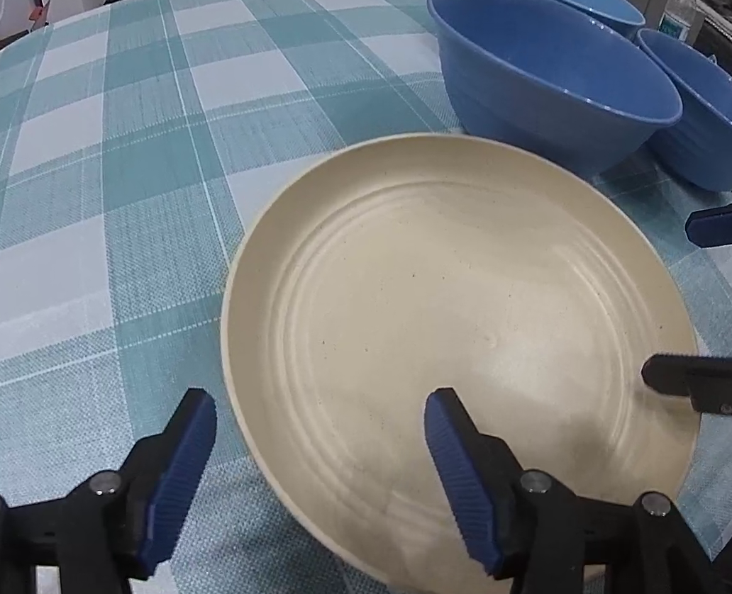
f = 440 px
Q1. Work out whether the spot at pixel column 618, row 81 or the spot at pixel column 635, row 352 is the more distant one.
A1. The spot at pixel column 618, row 81 is farther.

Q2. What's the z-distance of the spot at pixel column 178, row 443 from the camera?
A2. 3.4 inches or so.

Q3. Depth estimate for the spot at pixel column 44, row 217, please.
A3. 8.1 inches.

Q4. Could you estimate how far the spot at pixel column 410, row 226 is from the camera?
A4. Somewhere near 8.1 inches.

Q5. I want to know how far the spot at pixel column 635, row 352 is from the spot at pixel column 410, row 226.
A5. Roughly 5.0 inches.

